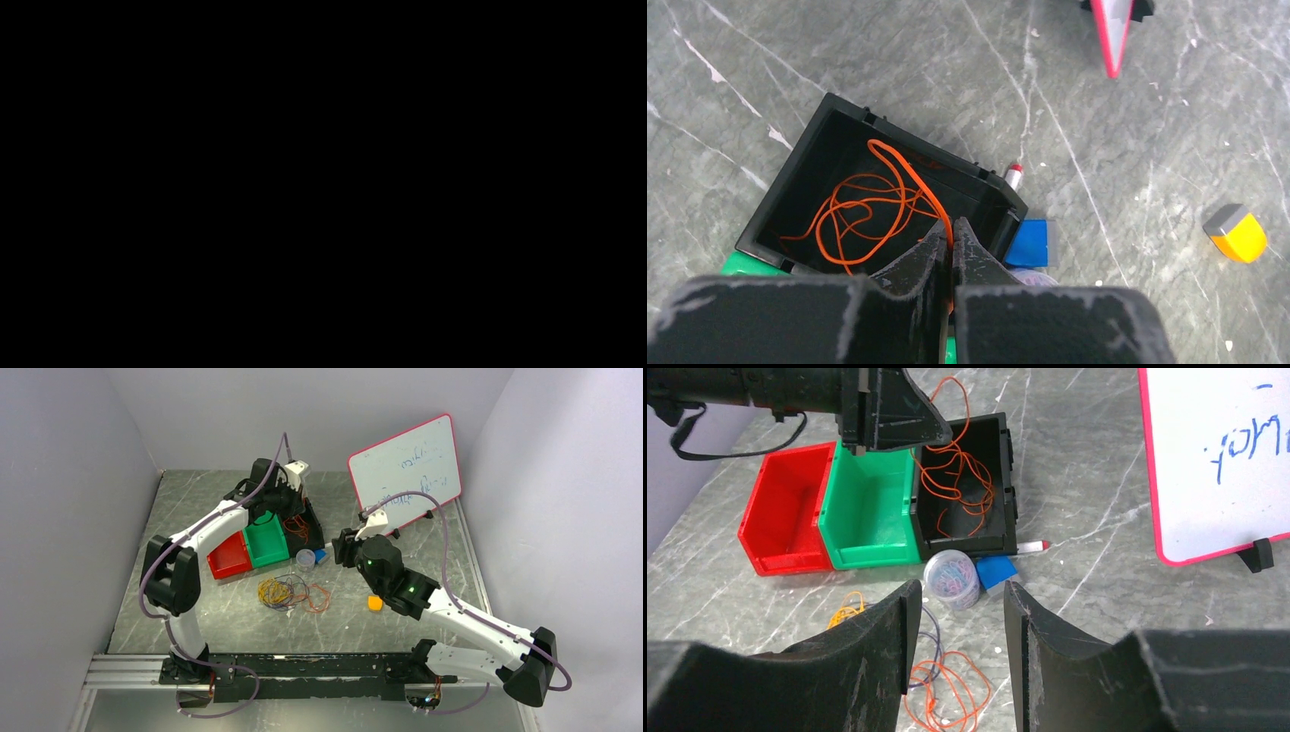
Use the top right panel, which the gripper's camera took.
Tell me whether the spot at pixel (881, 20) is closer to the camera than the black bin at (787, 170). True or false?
false
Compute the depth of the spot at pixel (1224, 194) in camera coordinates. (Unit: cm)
~36.0 cm
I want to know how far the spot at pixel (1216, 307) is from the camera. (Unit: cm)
~34.2 cm
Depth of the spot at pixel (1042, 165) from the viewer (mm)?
~329 mm
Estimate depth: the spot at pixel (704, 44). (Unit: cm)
~29.1 cm
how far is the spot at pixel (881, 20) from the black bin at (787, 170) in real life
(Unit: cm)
~18.7 cm
